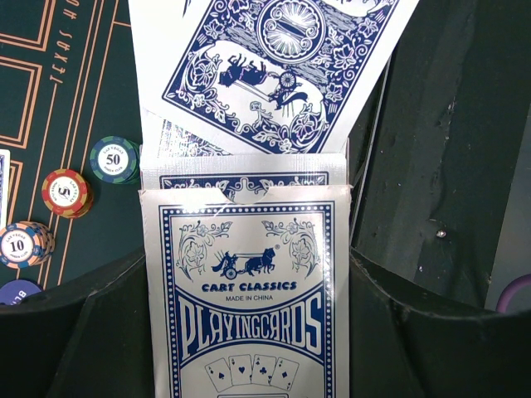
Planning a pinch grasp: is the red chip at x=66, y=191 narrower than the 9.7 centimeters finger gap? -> Yep
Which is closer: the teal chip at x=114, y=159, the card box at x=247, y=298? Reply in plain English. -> The card box is nearer.
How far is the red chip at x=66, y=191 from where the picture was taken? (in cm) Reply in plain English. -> Looks like 28.2 centimeters.
